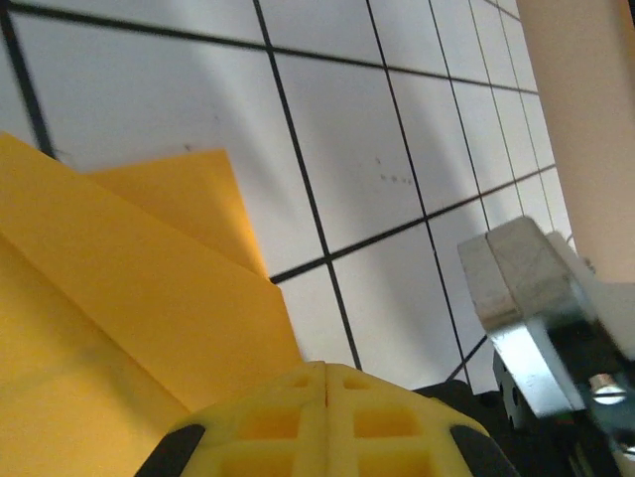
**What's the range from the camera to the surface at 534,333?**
0.085 metres.

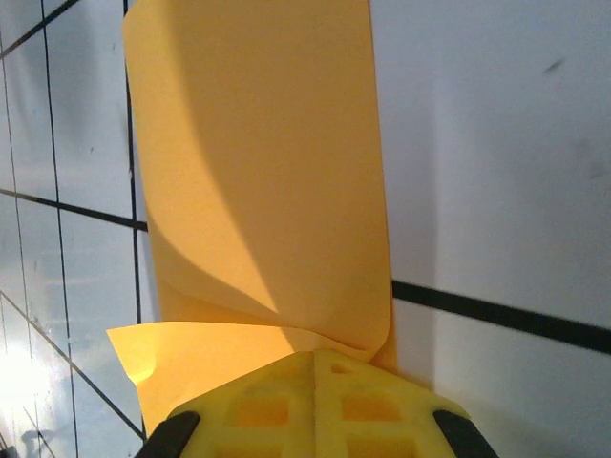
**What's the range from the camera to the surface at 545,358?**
0.062 metres.

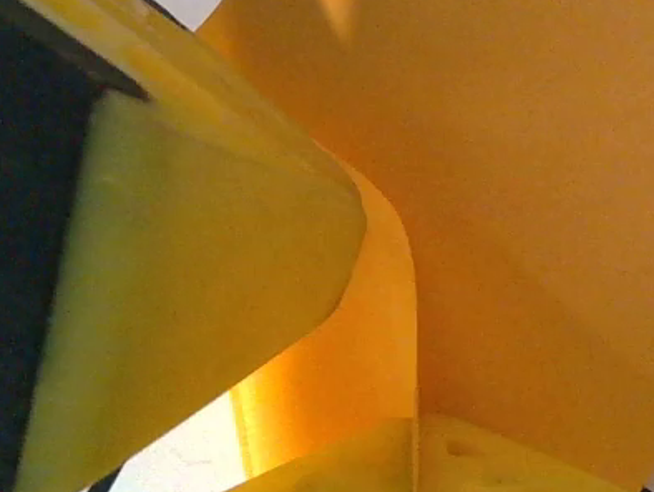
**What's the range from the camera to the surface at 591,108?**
0.088 metres.

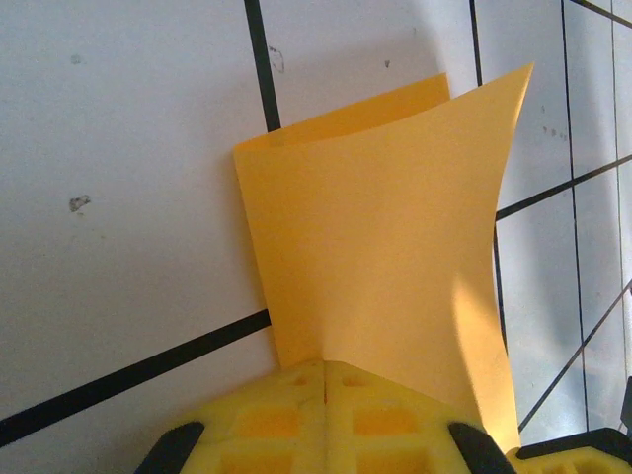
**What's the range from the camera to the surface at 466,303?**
0.137 metres.

